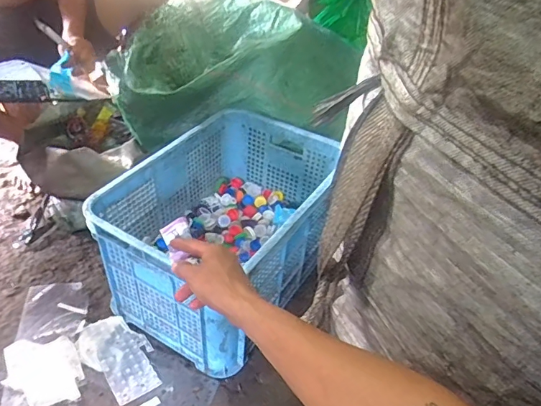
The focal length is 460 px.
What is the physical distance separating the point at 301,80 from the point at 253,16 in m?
0.237

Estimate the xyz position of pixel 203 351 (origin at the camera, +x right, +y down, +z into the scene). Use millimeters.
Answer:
(-134, 296, 895)

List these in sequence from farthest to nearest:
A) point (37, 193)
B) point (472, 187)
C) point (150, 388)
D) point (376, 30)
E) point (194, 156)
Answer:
point (37, 193), point (194, 156), point (150, 388), point (376, 30), point (472, 187)

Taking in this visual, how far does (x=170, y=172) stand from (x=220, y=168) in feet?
0.690

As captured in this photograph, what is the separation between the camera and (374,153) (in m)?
0.557

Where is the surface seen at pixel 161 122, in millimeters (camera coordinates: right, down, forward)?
(-273, -196, 1145)

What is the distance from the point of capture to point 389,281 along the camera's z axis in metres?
0.594

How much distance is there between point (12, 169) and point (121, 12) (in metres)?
0.571

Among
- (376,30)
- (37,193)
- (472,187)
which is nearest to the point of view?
(472,187)

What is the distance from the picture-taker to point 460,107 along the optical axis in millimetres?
447

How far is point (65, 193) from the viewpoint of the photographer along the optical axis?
1.204 meters

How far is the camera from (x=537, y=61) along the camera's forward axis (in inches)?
14.27

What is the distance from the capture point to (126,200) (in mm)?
954

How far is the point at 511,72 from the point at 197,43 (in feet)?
3.088

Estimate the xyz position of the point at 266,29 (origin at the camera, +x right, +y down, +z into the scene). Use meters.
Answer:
(-0.015, -0.445, 1.224)

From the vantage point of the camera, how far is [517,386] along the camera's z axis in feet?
1.457

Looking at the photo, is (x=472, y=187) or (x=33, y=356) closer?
(x=472, y=187)

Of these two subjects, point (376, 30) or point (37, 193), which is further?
point (37, 193)

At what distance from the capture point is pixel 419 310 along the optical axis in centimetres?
54.4

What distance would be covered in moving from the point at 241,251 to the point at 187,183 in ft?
0.709

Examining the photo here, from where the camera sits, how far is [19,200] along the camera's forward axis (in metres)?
1.298

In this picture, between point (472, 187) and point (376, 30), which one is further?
point (376, 30)

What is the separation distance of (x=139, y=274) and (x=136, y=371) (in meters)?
0.218
